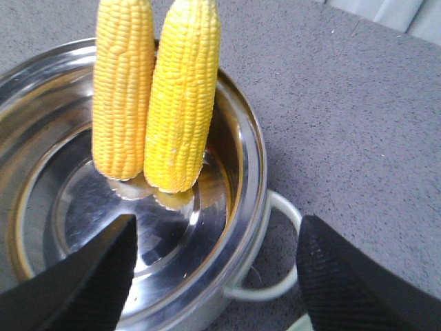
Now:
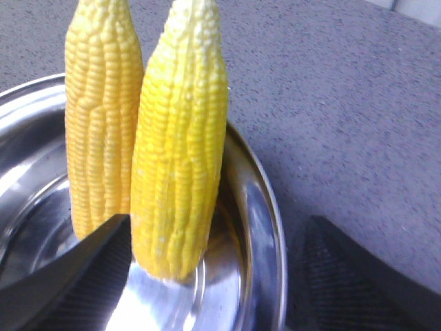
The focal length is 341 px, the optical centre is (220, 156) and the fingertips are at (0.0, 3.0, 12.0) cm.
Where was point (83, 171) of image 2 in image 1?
[110, 105]
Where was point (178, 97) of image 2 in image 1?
[191, 34]
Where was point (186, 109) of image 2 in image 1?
[196, 42]
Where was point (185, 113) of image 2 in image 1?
[196, 45]
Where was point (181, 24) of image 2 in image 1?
out of view
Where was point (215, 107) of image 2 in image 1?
[214, 43]
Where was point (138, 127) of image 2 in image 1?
[158, 62]
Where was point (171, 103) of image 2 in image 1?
[186, 39]
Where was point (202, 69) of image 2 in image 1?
[206, 15]
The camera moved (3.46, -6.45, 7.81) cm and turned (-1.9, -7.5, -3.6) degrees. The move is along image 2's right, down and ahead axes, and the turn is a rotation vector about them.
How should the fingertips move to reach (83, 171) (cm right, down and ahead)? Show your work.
In image 1: (110, 105)
Lens distortion: small
Corrected for the turn = (110, 105) rotated by (1.9, 7.5, 3.6) degrees = (161, 90)
Disparity in y = 90 - 171 = -81 px
Pixels from centre = 90 - 156 = -66 px
Depth = (focal length · move down - pixels from centre · move ahead) / disparity = (341 · (-6.45) - (-66) · 7.81) / (-81) = (-2199.45 - (-515.46)) / (-81) = -1683.99 / (-81) = 20.8 cm
Right of the camera = (x - centre x) · depth / focal length = (83 - 220) · 20.8 / 341 = -8.4 cm
Down from the camera = (y - centre y) · depth / focal length = (171 - 156) · 20.8 / 341 = 0.9 cm
Offset = (right, down, depth) - fingertips = (-8.4, 0.9, 20.8) - (0.0, 3.0, 12.0) = (-8.4, -2.1, 8.8) cm
Between the fingers? no
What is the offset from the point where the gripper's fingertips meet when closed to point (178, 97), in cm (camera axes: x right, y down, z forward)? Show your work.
In image 1: (191, 34)
Lens distortion: small
Corrected for the turn = (191, 34) rotated by (1.9, 7.5, 3.6) degrees = (244, 21)
Disparity in y = 21 - 97 = -76 px
Pixels from centre = 21 - 156 = -135 px
Depth = (focal length · move down - pixels from centre · move ahead) / disparity = (341 · (-6.45) - (-135) · 7.81) / (-76) = (-2199.45 - (-1054.35)) / (-76) = -1145.1 / (-76) = 15.1 cm
Right of the camera = (x - centre x) · depth / focal length = (178 - 220) · 15.1 / 341 = -1.9 cm
Down from the camera = (y - centre y) · depth / focal length = (97 - 156) · 15.1 / 341 = -2.6 cm
Offset = (right, down, depth) - fingertips = (-1.9, -2.6, 15.1) - (0.0, 3.0, 12.0) = (-1.9, -5.6, 3.1) cm
Between the fingers? no
